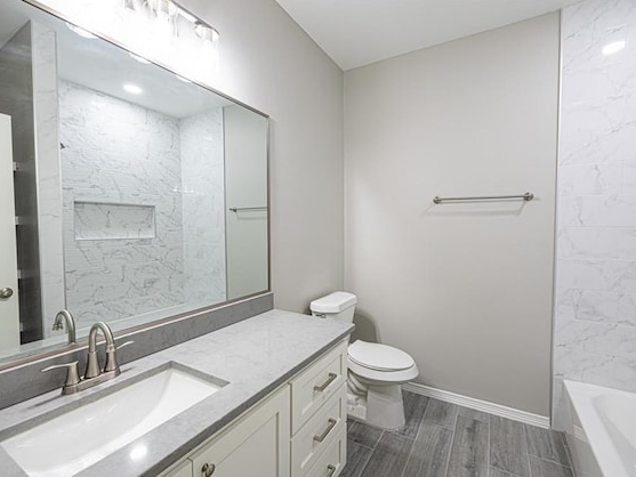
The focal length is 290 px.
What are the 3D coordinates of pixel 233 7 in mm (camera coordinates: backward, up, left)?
(-1478, 1140, 410)

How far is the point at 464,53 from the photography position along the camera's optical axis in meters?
1.98

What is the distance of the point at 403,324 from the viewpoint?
7.48 feet

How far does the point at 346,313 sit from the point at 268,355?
3.55 feet

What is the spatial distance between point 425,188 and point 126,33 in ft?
6.13

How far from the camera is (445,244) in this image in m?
2.09

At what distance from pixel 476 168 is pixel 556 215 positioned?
558 millimetres

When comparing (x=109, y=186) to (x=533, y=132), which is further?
(x=533, y=132)

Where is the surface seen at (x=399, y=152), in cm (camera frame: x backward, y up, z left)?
(-226, 67, -64)

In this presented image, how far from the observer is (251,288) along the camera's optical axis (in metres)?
1.63

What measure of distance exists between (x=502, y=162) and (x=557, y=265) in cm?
73

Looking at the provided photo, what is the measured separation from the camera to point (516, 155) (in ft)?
6.00

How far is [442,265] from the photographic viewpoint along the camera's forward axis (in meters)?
2.10

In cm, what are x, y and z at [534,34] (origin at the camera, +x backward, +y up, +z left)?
(-176, 127, -136)

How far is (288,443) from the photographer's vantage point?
103 cm

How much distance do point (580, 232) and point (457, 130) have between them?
3.26 feet

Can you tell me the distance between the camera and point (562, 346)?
1717mm

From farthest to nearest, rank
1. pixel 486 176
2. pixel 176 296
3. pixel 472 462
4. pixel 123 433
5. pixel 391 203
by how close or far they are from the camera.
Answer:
pixel 391 203, pixel 486 176, pixel 472 462, pixel 176 296, pixel 123 433

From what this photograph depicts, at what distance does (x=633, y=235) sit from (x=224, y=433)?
2177 mm

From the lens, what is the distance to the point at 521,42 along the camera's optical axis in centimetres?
180

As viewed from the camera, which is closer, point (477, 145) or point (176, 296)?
point (176, 296)

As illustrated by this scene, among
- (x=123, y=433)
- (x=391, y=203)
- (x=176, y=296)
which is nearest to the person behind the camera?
(x=123, y=433)

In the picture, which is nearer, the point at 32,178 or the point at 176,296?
the point at 32,178
